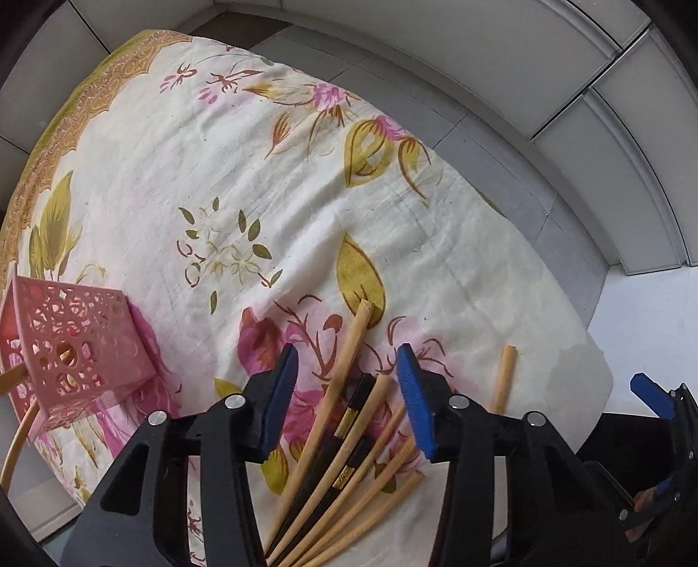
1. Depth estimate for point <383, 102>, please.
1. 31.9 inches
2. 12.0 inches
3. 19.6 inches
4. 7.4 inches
3
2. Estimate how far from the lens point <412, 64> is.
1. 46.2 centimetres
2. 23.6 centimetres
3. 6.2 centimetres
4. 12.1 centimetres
1
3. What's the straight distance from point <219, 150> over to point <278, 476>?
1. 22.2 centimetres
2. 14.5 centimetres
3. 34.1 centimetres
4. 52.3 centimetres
1
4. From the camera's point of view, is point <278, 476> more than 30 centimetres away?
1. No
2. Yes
1
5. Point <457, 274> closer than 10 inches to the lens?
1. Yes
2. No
1
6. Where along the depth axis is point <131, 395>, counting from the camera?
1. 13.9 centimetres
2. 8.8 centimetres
1
